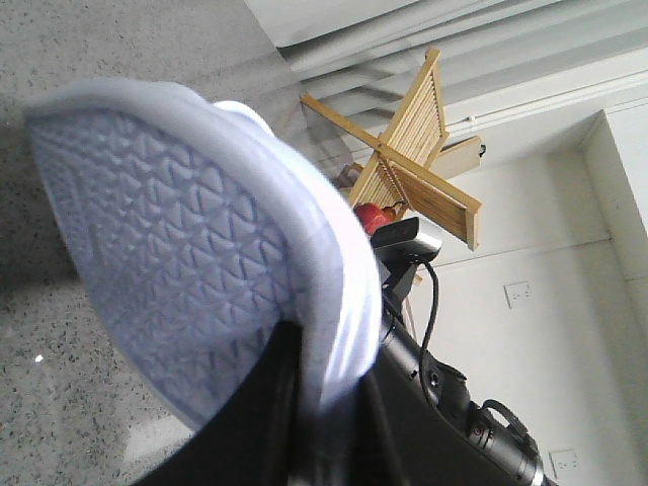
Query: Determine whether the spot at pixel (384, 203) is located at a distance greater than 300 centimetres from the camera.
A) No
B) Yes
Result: A
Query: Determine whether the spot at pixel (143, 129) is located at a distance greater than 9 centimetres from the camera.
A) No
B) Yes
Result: B
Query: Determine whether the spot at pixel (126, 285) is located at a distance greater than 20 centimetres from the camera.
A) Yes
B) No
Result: B
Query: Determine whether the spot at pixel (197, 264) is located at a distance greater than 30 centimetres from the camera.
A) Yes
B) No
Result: B
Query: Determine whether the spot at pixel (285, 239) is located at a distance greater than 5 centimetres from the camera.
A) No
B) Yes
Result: B
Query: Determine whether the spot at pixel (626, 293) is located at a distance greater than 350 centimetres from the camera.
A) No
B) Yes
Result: A
